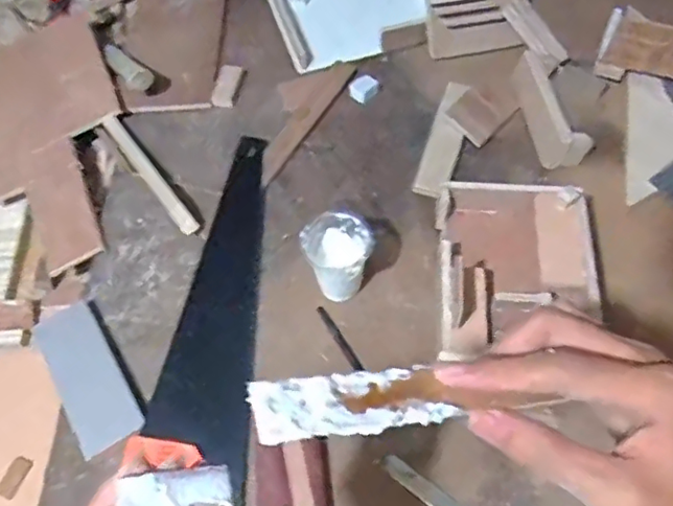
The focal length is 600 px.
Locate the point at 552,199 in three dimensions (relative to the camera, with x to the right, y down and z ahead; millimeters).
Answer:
(218, -54, 608)

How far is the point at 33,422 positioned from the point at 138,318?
0.582 feet

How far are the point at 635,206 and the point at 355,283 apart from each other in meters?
0.340

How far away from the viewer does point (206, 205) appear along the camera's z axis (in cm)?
74.4

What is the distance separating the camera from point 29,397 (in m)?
0.699

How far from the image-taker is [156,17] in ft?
3.056

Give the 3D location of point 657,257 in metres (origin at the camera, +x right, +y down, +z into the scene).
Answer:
(0.358, 0.005, 0.671)

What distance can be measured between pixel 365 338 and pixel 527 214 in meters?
0.215

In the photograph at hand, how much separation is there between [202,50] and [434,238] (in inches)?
18.57

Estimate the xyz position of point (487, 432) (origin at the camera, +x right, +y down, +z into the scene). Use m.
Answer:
(0.064, 0.076, 0.256)

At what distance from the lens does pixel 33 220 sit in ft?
2.494

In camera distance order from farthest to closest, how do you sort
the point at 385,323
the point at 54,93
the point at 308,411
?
the point at 54,93 → the point at 385,323 → the point at 308,411

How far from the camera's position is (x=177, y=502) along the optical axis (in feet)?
0.724

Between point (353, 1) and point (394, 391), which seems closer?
point (394, 391)

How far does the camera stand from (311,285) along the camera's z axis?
0.677 meters

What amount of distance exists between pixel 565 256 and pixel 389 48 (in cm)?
45.3

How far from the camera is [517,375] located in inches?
9.95

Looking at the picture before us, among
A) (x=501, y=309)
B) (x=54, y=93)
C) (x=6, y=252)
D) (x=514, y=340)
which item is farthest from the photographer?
(x=54, y=93)

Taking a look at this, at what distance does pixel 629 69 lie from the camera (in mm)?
778

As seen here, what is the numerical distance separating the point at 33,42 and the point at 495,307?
0.778m

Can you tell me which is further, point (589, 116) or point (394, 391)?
point (589, 116)

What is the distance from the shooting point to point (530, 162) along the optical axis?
0.755 meters

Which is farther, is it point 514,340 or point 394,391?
point 514,340
